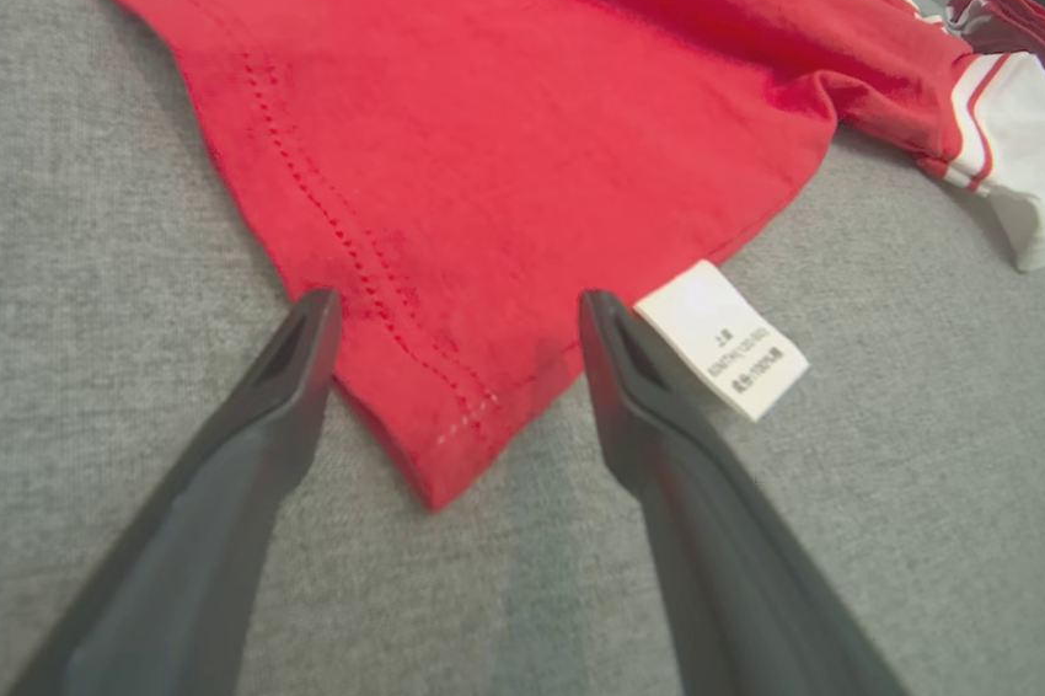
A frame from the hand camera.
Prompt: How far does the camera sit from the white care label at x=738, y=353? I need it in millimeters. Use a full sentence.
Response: Relative to the camera, the white care label at x=738, y=353 sits at a depth of 120 millimeters.

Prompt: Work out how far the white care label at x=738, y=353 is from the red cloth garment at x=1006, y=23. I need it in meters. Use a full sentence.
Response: The estimated distance from the red cloth garment at x=1006, y=23 to the white care label at x=738, y=353 is 0.414 meters.

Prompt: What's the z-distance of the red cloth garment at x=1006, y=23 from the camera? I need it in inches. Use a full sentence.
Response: The z-distance from the camera to the red cloth garment at x=1006, y=23 is 14.0 inches.

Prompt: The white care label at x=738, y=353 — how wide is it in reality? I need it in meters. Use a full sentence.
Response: The span of the white care label at x=738, y=353 from edge to edge is 0.030 meters.

